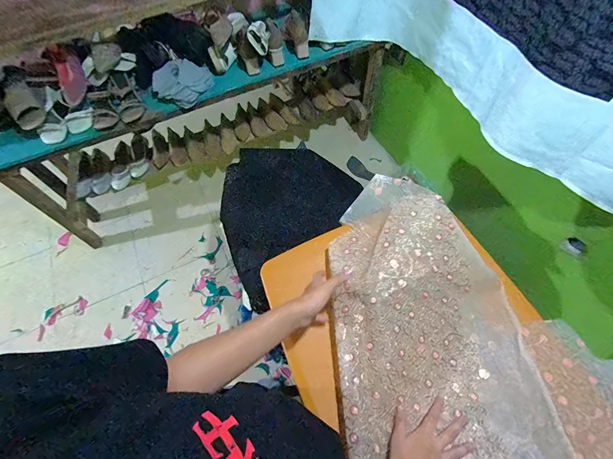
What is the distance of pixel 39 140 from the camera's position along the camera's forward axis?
0.970 meters

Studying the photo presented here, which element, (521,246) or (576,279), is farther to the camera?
(521,246)

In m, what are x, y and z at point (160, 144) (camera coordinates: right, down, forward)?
(-0.732, -0.425, 1.505)

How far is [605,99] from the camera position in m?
0.648

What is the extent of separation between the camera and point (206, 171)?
169.6 centimetres

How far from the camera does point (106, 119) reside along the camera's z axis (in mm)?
1022

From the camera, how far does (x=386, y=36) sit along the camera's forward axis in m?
1.139

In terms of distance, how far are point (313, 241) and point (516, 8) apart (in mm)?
757

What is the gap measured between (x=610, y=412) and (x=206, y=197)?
5.886 feet

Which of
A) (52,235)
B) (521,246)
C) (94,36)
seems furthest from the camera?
(52,235)

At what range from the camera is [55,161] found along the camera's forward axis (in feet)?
3.452

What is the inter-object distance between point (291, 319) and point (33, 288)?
1.646 metres

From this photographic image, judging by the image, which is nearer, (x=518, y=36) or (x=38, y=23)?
(x=518, y=36)

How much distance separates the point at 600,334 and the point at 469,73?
0.965 meters

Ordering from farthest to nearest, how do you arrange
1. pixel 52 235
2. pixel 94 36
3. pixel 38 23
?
pixel 52 235
pixel 94 36
pixel 38 23

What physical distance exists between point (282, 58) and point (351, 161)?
0.680m

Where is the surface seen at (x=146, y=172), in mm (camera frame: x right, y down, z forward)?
(-751, -268, 1408)

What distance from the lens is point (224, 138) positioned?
1.584m

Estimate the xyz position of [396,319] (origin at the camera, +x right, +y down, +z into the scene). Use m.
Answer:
(0.158, 0.157, 0.525)

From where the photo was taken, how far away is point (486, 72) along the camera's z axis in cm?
87.2

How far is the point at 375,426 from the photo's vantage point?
488 millimetres

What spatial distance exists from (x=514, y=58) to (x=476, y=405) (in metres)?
0.824

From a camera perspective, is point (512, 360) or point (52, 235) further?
point (52, 235)
